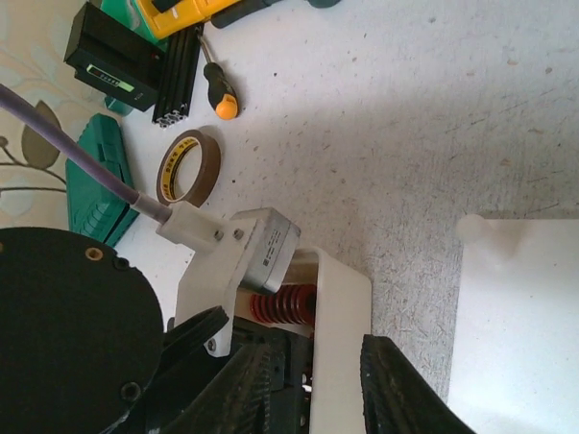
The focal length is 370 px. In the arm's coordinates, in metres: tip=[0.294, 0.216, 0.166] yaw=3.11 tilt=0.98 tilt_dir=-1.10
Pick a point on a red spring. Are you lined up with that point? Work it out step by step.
Red spring: pixel (291, 304)
Spot straight below the gripper: (466, 359)
Error right in the picture ≈ -0.082 m
Error up in the picture ≈ 0.031 m
Picture right, in the arm's axes = (cos(yaw), sin(yaw)) = (cos(3.11), sin(3.11)) = (-1.000, 0.032)
Picture up, in the arm's axes = (-sin(yaw), cos(yaw)) = (-0.032, -1.000)
Move = error right × picture right + error up × picture up = -0.082 × (-1.000, 0.032) + 0.031 × (-0.032, -1.000) = (0.081, -0.034) m
New position = tip + move = (0.294, 0.216) + (0.081, -0.034) = (0.375, 0.182) m
Length of the move = √(0.081² + (-0.034)²) = 0.088 m
Lined up (within 0.02 m)? 0.088 ≥ 0.02, so no
